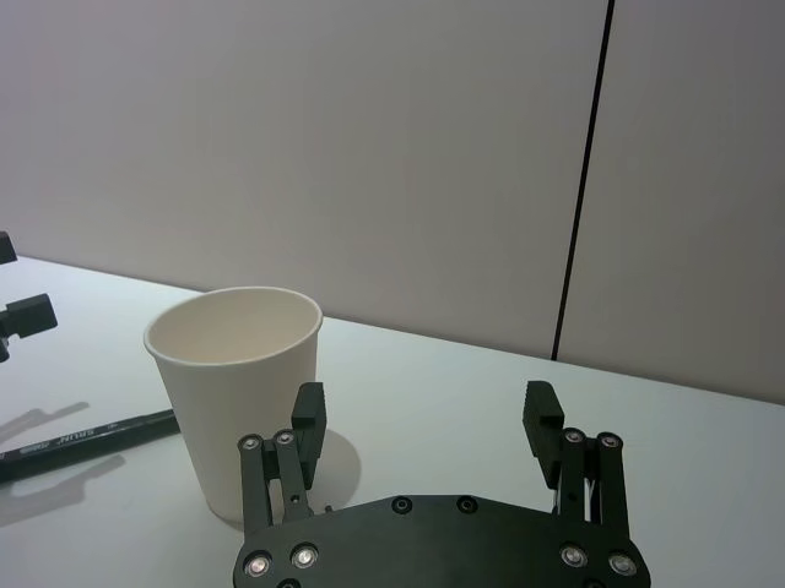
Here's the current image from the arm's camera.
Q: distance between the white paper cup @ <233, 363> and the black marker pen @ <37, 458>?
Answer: roughly 18.7 cm
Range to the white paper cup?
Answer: roughly 21.6 cm
